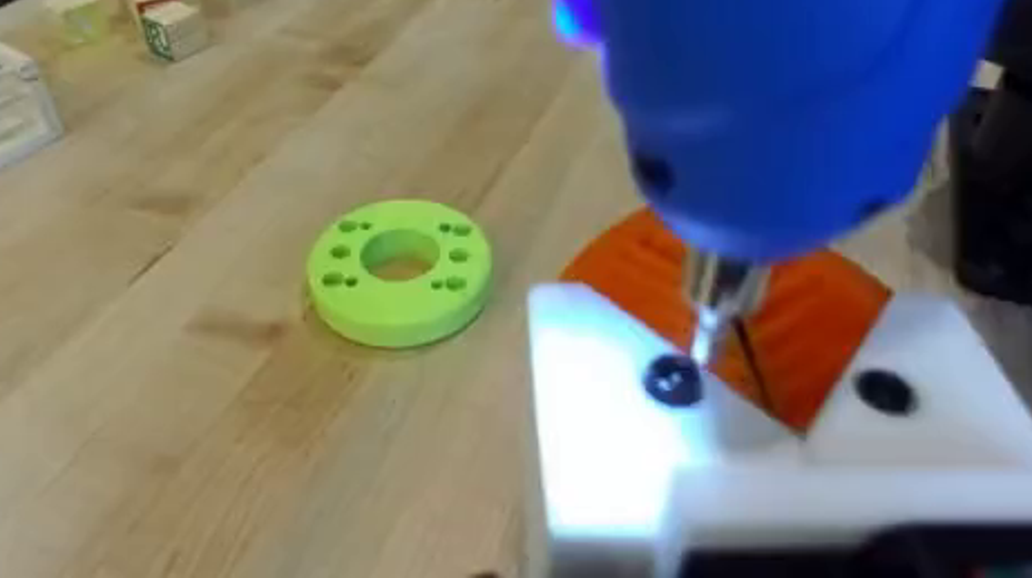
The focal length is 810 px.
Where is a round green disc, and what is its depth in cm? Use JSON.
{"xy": [400, 257], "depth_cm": 41.1}
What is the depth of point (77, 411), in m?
0.34
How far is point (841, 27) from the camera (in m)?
0.07
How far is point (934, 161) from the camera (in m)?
0.49
